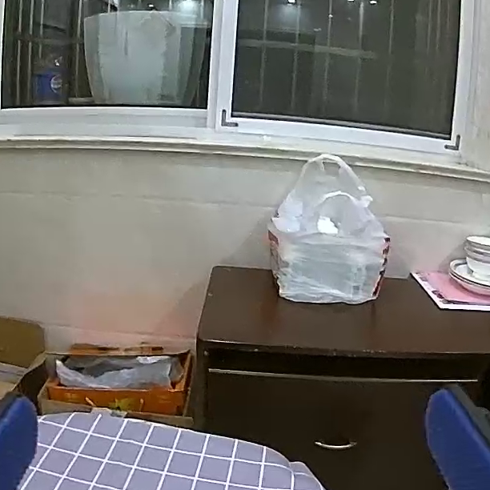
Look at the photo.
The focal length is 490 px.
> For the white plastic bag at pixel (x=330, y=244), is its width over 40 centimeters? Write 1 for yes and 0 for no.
0
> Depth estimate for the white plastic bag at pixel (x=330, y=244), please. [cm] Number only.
102.6
